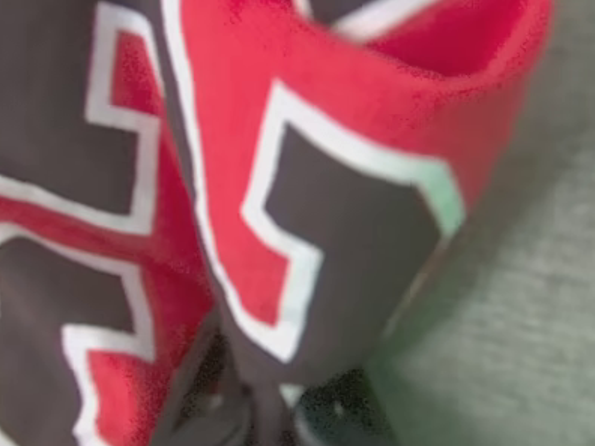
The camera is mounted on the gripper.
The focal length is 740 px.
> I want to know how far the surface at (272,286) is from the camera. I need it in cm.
About 7.4 cm from the camera.
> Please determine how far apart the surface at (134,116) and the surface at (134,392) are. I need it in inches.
Around 1.3 in.
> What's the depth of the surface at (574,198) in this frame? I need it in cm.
Around 7.4 cm.
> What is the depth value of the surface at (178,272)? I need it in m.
Estimated at 0.094 m.
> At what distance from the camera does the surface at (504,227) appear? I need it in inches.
Looks like 3.1 in.
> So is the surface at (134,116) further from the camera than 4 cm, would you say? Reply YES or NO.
YES
